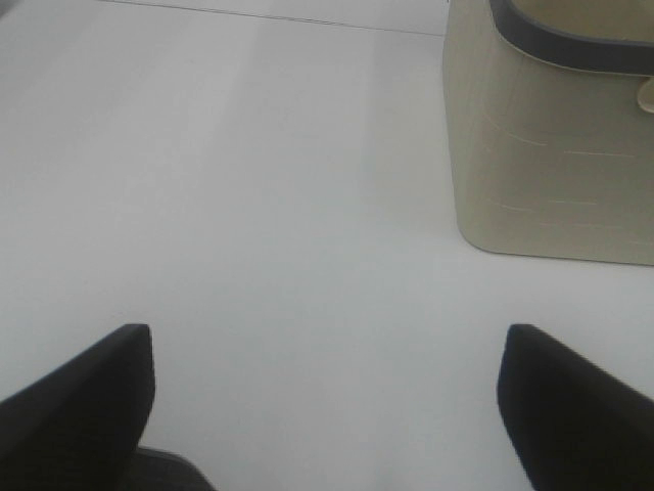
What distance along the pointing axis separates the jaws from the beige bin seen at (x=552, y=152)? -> 23.5 centimeters.
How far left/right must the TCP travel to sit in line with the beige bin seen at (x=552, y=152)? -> Right by 15.5 centimeters.
